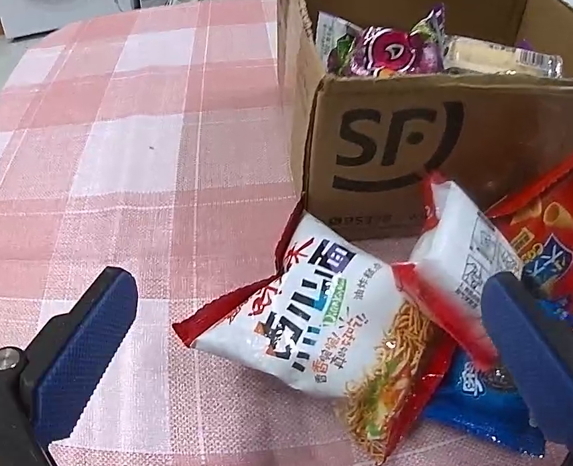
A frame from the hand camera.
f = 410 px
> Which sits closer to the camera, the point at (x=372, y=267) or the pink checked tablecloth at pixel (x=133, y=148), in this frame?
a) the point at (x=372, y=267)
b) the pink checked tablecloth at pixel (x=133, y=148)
a
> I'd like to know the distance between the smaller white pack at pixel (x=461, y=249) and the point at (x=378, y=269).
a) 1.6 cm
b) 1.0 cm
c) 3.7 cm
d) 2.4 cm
c
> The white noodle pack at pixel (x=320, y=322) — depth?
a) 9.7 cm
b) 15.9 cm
b
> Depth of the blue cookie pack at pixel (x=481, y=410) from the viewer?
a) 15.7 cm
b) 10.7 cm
a
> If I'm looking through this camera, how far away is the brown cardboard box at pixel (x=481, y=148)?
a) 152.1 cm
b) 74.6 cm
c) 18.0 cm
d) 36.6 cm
c
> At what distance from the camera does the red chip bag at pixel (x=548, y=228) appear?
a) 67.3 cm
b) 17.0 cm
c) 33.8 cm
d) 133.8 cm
b
